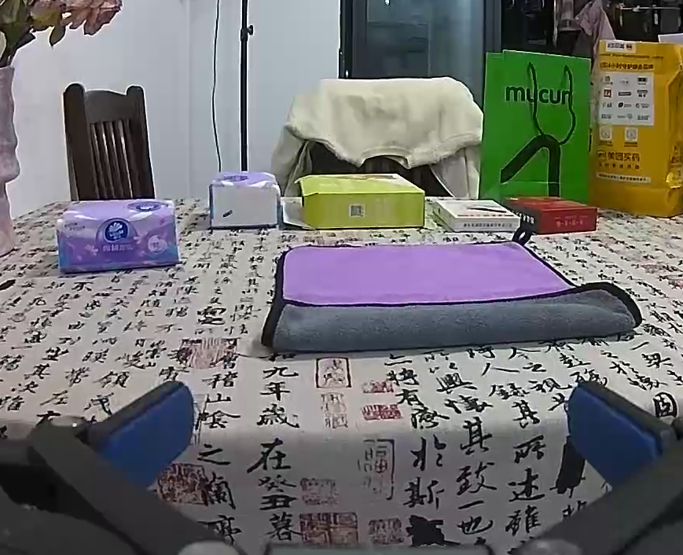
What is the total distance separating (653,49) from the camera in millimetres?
832

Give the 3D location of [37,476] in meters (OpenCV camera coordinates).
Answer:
(-0.050, 0.033, 0.083)

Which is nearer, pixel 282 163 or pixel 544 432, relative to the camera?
pixel 544 432

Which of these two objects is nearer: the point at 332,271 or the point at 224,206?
the point at 332,271

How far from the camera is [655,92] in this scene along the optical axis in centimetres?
85.6

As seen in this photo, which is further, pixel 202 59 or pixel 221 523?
pixel 202 59

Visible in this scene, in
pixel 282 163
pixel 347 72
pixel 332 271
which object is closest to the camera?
pixel 332 271

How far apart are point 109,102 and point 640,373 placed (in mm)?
1275

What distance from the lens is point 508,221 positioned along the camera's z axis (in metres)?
0.793

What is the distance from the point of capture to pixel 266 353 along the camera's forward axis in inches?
16.48

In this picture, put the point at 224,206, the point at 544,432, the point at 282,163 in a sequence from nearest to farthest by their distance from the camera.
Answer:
the point at 544,432, the point at 224,206, the point at 282,163

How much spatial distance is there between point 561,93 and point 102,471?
960 millimetres

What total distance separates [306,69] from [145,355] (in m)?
1.992

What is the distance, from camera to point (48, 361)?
38.9cm

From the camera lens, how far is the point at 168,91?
5.929ft

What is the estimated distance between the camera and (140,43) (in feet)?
4.977

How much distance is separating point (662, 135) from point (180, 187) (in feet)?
4.925

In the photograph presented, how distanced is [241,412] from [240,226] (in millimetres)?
509

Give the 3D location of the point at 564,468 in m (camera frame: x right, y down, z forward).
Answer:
(0.133, 0.117, 0.325)

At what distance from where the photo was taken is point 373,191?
802 millimetres

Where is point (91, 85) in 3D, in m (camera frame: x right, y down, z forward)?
(-0.583, -0.431, 1.215)

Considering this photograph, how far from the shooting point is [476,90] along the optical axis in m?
2.389

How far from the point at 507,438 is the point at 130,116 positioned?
53.41 inches
